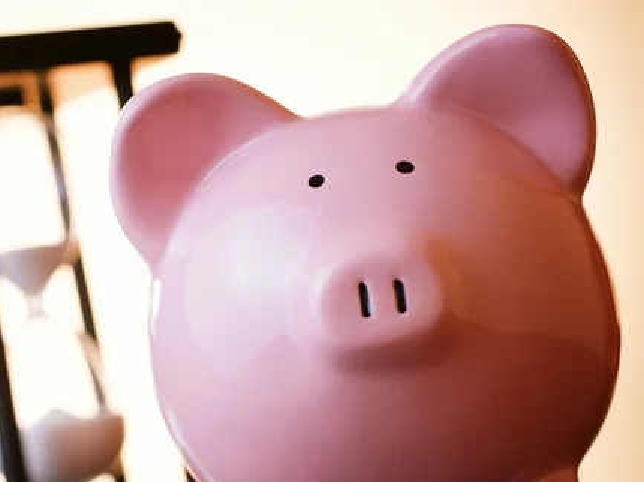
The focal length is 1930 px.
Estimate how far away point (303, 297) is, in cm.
41.8
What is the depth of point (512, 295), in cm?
42.0
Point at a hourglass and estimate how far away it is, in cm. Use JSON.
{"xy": [27, 316], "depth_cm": 53.6}
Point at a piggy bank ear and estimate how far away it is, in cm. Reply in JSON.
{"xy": [520, 93], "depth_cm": 44.7}
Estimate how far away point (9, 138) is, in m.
0.53
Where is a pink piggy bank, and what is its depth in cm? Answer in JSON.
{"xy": [376, 300], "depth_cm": 41.0}
